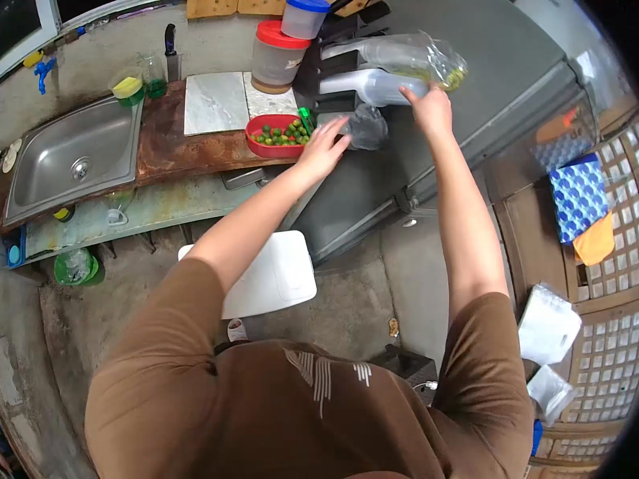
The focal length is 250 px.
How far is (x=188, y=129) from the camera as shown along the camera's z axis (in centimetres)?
57.6

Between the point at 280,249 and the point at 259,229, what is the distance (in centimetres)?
76.6

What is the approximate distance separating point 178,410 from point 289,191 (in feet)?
1.151

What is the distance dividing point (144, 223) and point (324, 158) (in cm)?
80.2

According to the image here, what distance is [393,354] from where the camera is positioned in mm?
1755

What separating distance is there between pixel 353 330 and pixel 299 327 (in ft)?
1.309

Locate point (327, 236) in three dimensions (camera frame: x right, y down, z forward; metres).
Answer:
(0.035, -0.015, 1.125)

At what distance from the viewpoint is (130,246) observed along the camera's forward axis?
1.210 m

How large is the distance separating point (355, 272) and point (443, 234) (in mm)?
1426

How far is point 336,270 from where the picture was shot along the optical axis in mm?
1693

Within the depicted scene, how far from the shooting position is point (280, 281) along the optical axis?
1093 mm

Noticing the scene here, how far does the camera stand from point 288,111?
718mm

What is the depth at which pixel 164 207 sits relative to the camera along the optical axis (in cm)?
85.1

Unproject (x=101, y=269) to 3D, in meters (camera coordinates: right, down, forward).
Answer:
(-1.413, 0.175, 1.123)

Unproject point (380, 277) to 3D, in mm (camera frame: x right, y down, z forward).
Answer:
(466, 282, 1811)

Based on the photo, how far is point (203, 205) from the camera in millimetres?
907

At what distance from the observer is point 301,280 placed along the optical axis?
3.681 ft

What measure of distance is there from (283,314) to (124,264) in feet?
3.636
